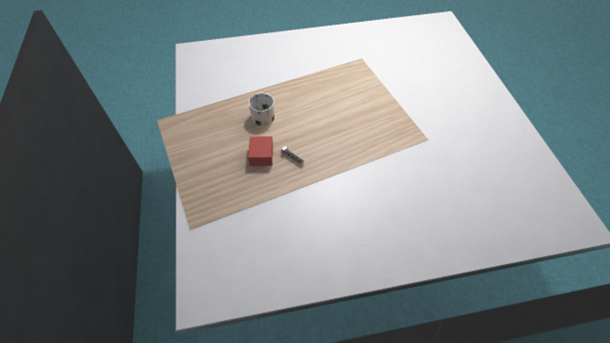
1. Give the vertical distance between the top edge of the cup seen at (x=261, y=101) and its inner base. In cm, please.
5.3 centimetres
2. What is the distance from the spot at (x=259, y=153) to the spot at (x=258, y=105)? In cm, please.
17.2 centimetres
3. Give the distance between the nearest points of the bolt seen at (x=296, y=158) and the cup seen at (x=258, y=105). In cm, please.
9.2 centimetres
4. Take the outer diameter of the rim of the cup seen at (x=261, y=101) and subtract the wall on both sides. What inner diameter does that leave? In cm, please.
5.9 centimetres
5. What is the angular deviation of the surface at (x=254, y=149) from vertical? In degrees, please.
90°
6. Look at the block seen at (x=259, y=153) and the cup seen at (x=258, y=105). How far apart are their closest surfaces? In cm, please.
6.1 centimetres
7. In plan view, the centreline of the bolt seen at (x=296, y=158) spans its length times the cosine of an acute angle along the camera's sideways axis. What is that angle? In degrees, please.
39°
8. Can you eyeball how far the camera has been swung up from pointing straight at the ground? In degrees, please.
35°
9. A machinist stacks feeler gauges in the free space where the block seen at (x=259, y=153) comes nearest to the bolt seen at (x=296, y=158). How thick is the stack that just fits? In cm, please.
1.9 centimetres
